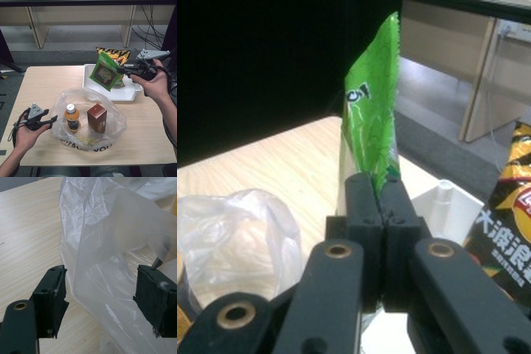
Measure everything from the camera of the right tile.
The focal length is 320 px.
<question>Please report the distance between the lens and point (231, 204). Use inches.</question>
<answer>12.9 inches</answer>
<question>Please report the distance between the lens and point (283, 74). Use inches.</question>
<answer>56.4 inches</answer>
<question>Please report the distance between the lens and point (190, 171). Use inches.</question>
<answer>22.3 inches</answer>
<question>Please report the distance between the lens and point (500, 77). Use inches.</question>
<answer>61.0 inches</answer>
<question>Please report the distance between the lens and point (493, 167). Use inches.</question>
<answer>65.4 inches</answer>
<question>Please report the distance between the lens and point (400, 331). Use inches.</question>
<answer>13.7 inches</answer>
